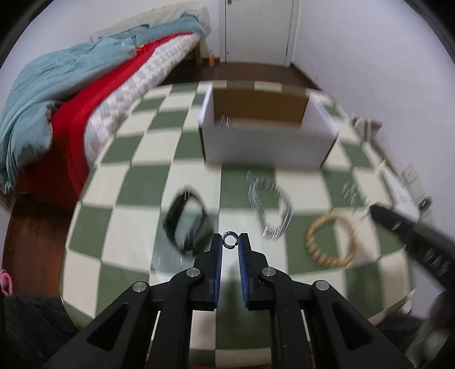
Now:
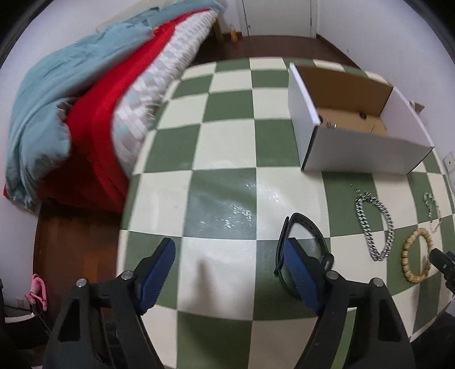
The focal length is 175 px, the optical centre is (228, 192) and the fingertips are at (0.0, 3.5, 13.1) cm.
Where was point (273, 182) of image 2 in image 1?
[181, 171]
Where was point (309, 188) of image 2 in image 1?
[208, 176]
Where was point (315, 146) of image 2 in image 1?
[207, 142]
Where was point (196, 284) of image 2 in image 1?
[116, 242]
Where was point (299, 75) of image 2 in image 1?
[210, 93]
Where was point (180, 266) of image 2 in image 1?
[108, 228]
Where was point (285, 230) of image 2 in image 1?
[178, 206]
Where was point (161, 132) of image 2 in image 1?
[118, 137]
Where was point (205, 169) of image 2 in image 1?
[139, 162]
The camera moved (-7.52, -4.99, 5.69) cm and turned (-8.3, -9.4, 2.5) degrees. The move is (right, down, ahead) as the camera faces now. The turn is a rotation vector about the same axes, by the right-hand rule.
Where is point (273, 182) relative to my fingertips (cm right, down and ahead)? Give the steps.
In image 1: (181, 171)
Lens distortion: small
Corrected for the turn = (181, 171) rotated by (8.3, 9.4, -2.5) degrees = (209, 147)
Shift in x = 209 - 273 = -64 px
Pixels from centre = 209 - 228 = -19 px
Depth = (focal length × move right - pixels from centre × move ahead) / shift = (175 × (-7.52) - (-19) × 5.69) / (-64) = (-1316 - (-108.11)) / (-64) = -1207.89 / (-64) = 18.9 cm
Right of the camera = (x - centre x) × depth / focal length = (273 - 228) × 18.9 / 175 = 4.9 cm
Down from the camera = (y - centre y) × depth / focal length = (182 - 192) × 18.9 / 175 = -1.1 cm
From the fingertips = (right, down, depth) - fingertips = (4.9, -1.1, 18.9) - (0.0, 3.5, 13.1) = (4.9, -4.6, 5.8) cm
If I closed now, would that point be between the fingertips? no
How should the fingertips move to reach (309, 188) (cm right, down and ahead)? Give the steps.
In image 1: (208, 176)
Lens distortion: too large to triangulate
Depth by eye ≈ 16.9 cm
Right of the camera ≈ 8.4 cm
Down from the camera ≈ -0.4 cm
From the fingertips = (right, down, depth) - fingertips = (8.4, -0.4, 16.9) - (0.0, 3.5, 13.1) = (8.4, -3.9, 3.8) cm
If I closed now, would that point be between the fingertips? no
